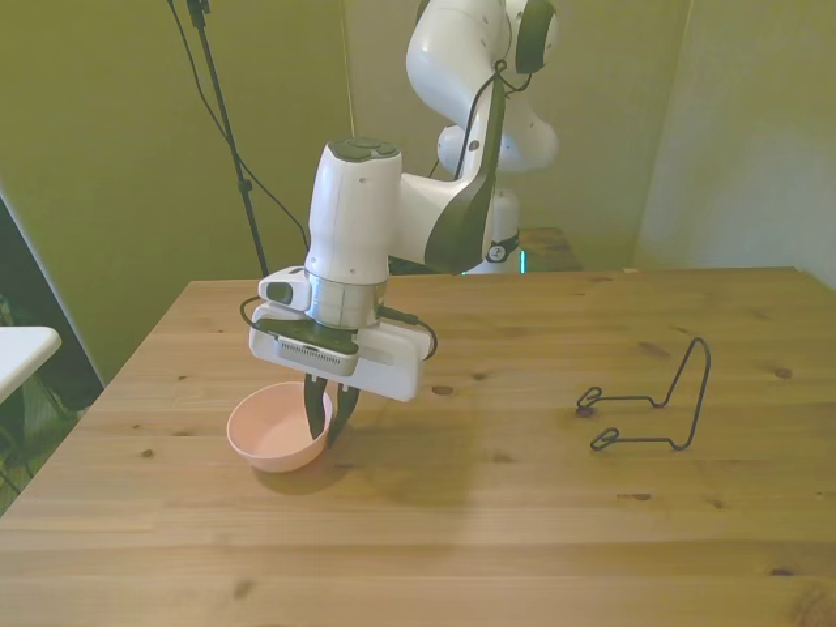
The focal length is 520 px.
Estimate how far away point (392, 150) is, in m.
0.489
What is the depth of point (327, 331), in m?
0.536
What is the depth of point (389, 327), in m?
0.543
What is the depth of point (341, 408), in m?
0.586
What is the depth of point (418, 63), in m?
0.630
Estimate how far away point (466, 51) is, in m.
0.612
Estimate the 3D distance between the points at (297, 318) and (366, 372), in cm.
9.4
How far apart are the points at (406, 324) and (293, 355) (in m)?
0.136
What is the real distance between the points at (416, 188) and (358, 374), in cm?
20.9
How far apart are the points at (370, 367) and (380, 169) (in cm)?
20.6
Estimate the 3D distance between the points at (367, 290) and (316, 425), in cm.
19.6
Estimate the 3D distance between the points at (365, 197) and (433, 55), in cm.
25.4
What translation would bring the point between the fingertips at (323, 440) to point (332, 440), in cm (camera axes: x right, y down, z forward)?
1.4, -0.4, -1.8
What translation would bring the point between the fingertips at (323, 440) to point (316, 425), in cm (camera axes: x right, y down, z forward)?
-0.6, -2.1, -1.1
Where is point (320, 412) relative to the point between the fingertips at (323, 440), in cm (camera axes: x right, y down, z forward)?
-0.1, -3.7, -1.1
